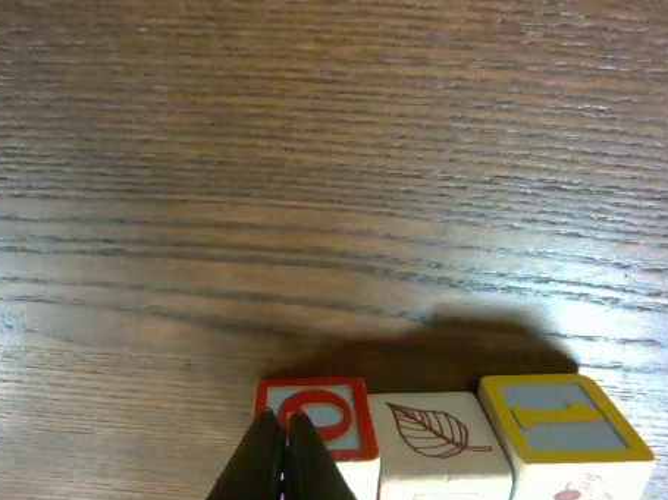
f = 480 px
> tcp to the block at (580, 455) along the approach axis, how far
Use inches.
0.3 in.
> For alignment with the block at (580, 455), is a rightward move of the end effector required?
Yes.
